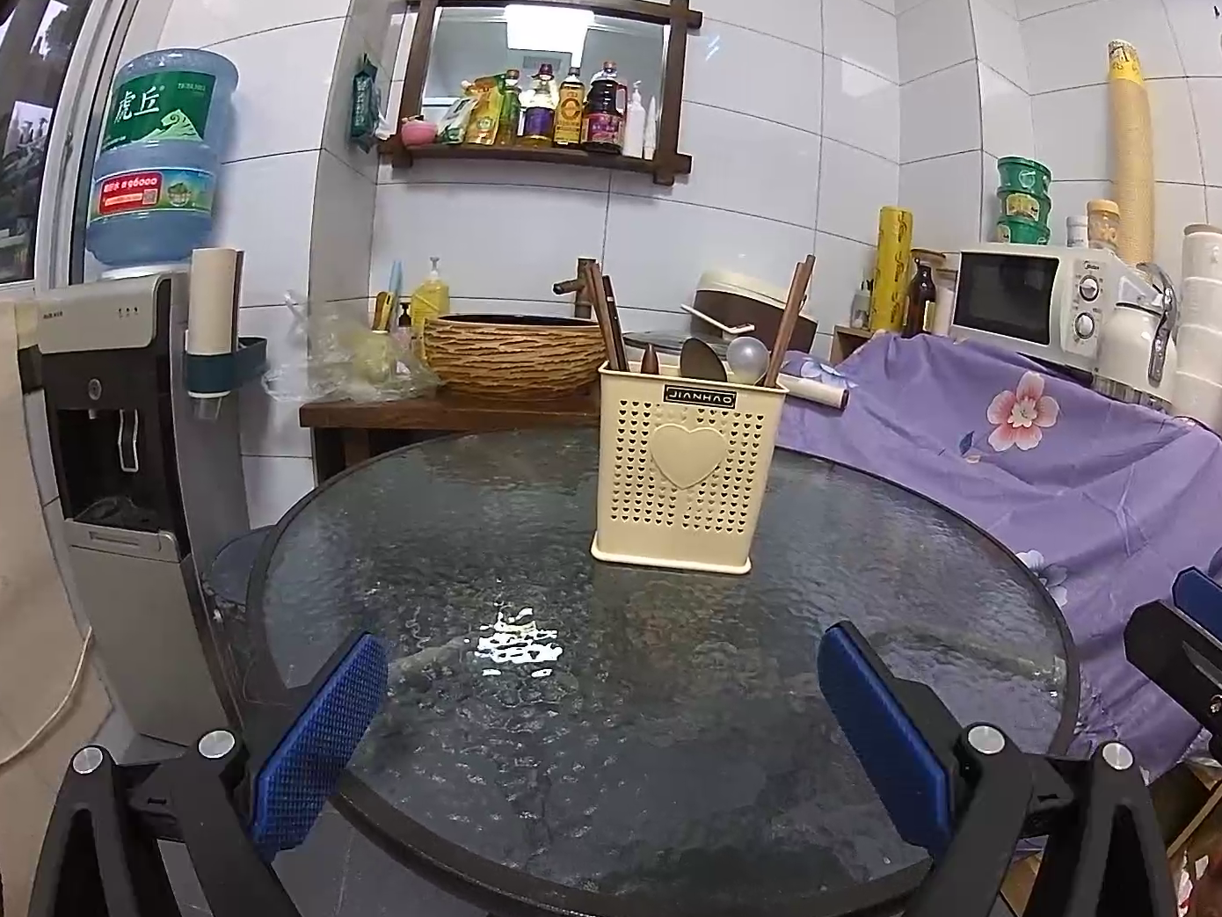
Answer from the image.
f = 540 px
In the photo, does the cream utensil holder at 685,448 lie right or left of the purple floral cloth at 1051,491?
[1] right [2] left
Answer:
[2] left
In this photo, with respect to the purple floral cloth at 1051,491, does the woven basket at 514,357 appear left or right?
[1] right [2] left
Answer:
[2] left
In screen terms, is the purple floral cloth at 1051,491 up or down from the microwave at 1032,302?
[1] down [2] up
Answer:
[1] down
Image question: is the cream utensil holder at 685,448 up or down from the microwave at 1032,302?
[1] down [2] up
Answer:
[1] down
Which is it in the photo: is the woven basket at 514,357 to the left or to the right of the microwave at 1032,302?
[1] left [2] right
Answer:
[1] left
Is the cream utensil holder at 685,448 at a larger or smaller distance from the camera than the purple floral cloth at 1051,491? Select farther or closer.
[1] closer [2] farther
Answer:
[1] closer
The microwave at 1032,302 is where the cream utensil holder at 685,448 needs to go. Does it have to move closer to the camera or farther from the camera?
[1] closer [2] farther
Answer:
[2] farther
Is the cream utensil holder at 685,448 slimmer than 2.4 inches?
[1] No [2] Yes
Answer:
[1] No
